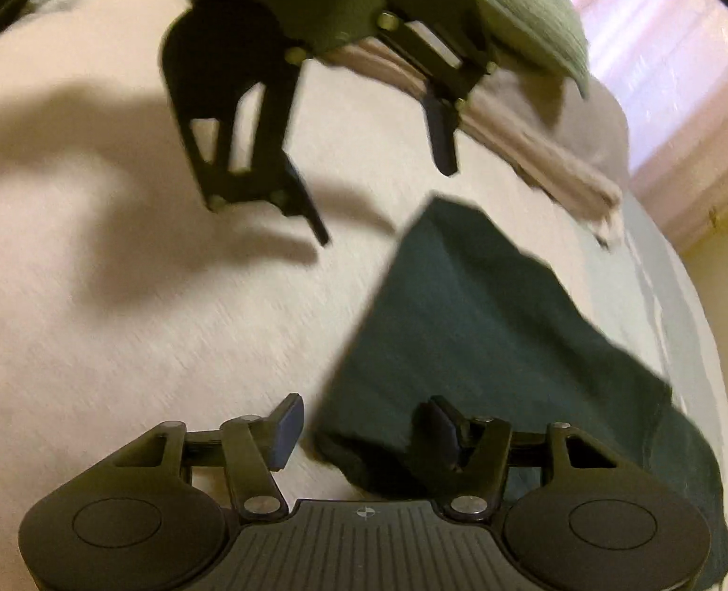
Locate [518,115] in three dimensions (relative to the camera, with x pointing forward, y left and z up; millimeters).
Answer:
(374, -192, 229)

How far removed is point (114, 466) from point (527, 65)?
524 millimetres

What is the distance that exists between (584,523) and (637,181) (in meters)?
1.78

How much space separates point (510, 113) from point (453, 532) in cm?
45.2

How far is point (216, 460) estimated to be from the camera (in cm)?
8.2

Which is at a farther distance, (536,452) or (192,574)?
(536,452)

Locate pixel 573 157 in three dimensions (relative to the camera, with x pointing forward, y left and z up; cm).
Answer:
(38.5, -27.6, 18.7)

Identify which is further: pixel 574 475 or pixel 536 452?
pixel 536 452

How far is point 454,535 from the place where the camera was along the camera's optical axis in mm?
46

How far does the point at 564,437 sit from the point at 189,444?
0.10 meters

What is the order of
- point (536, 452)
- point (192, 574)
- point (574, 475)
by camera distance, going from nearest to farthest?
point (192, 574)
point (574, 475)
point (536, 452)

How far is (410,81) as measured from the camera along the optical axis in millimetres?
369

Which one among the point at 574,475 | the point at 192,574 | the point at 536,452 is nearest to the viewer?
the point at 192,574

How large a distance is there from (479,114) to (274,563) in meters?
0.45

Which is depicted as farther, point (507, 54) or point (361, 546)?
point (507, 54)

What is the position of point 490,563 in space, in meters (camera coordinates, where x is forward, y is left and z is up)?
(0.039, -0.019, -0.039)

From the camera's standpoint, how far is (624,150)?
16.56 inches

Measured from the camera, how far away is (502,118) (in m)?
0.37

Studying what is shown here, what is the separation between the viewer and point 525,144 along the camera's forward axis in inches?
14.91

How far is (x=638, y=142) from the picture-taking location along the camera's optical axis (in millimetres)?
1089

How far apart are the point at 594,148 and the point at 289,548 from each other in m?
0.54

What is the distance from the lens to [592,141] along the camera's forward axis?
0.39 meters

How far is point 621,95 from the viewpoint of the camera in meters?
0.98
